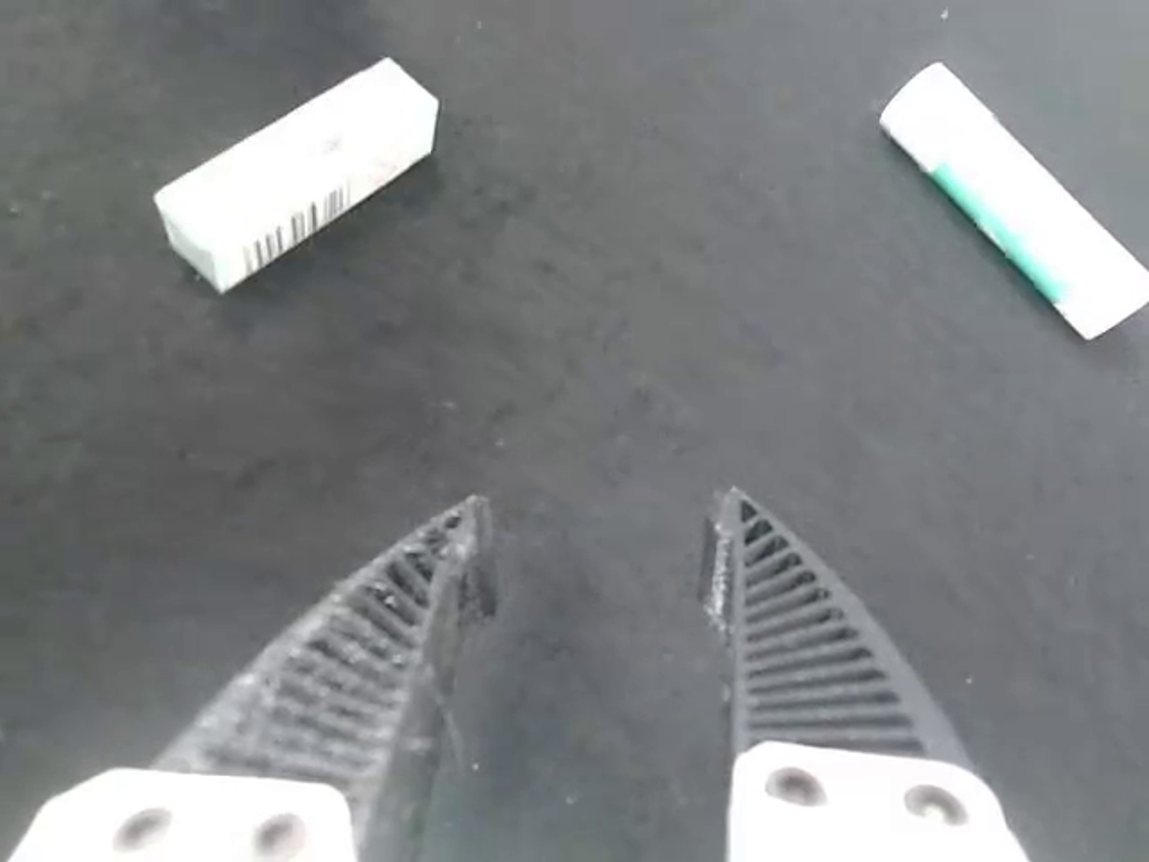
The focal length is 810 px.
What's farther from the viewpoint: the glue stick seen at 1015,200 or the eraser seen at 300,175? glue stick
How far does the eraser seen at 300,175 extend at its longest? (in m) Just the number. 0.061
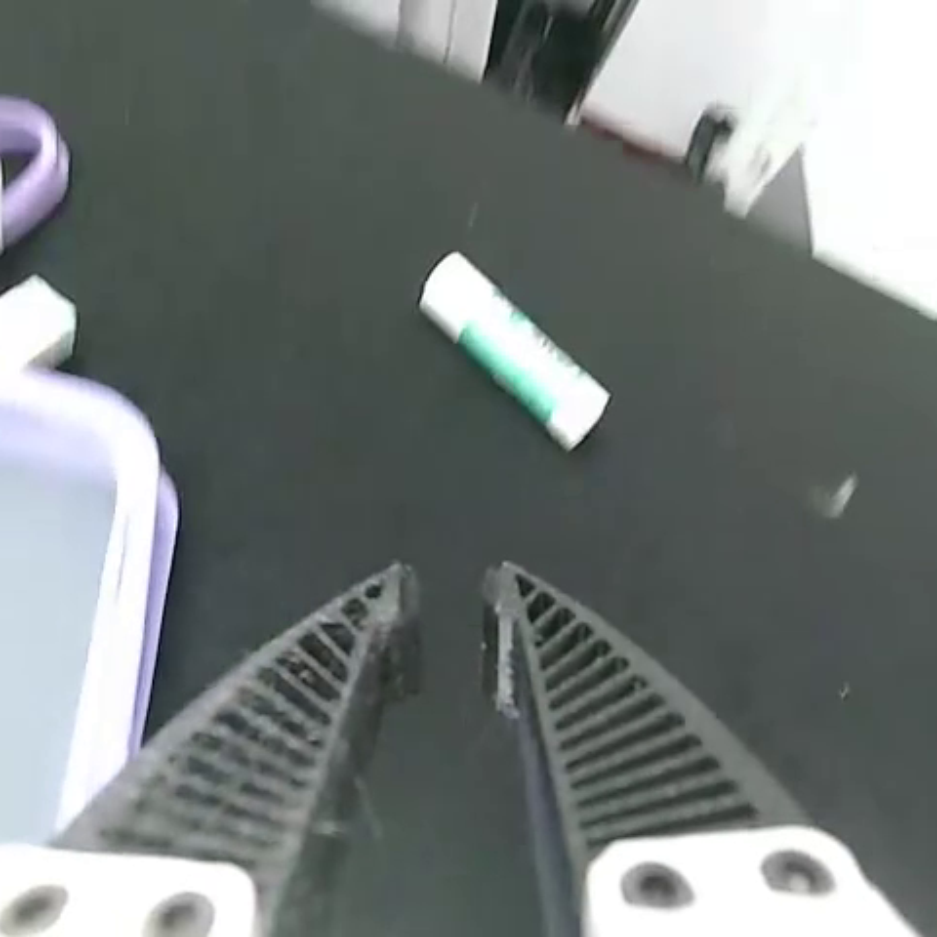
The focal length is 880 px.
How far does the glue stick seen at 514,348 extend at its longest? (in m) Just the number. 0.084
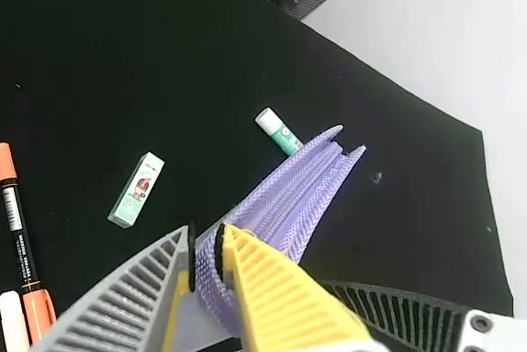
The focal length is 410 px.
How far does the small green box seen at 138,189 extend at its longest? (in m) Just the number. 0.067
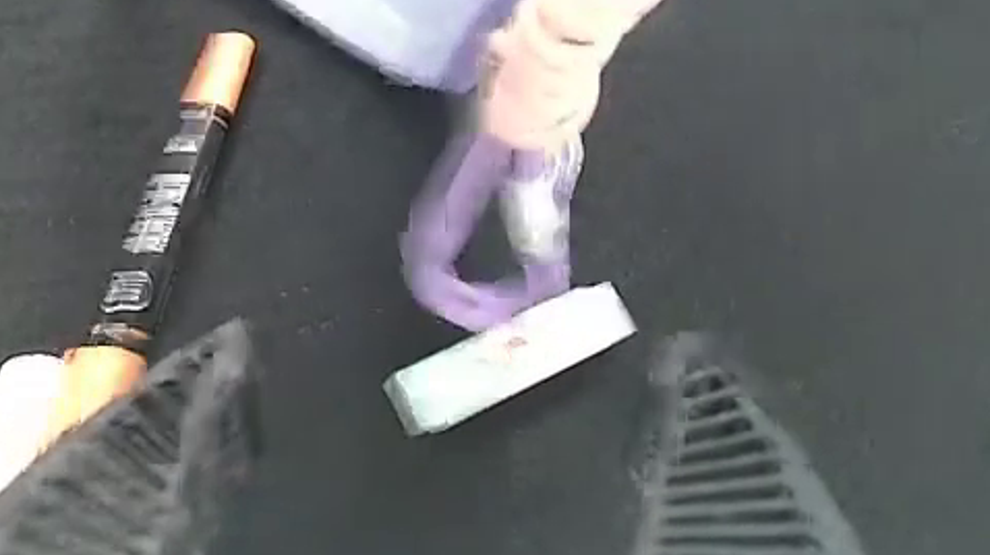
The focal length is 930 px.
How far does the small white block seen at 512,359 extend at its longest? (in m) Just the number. 0.068
